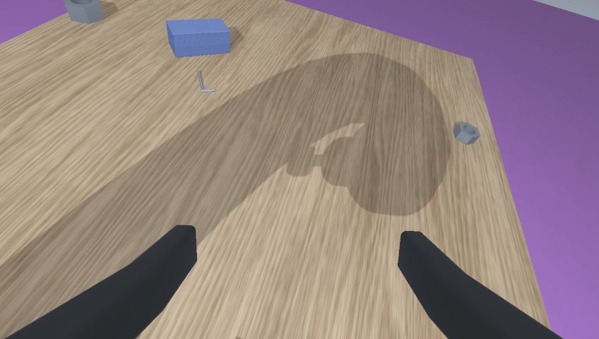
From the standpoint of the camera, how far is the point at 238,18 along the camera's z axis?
1.599 feet

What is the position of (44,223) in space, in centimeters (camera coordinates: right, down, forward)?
(-18.9, 4.0, 22.3)

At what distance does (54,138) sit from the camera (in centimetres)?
27.3

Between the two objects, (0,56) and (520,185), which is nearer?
(0,56)

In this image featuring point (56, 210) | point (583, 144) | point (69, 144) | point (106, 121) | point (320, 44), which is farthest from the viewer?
point (583, 144)

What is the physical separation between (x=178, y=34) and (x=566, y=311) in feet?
4.77

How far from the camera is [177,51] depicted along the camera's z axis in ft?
1.25

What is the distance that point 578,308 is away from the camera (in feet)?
3.53

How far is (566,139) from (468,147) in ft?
6.54

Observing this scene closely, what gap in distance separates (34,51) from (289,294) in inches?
15.43

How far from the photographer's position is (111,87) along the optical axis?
1.082 feet

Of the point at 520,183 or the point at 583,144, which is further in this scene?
the point at 583,144

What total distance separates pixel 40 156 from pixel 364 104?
13.67 inches

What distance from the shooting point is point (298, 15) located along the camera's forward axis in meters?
0.54

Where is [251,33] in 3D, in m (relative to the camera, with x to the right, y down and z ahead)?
(-0.075, -0.210, 0.464)

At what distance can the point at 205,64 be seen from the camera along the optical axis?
1.278 ft

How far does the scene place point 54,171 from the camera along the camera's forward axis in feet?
0.83

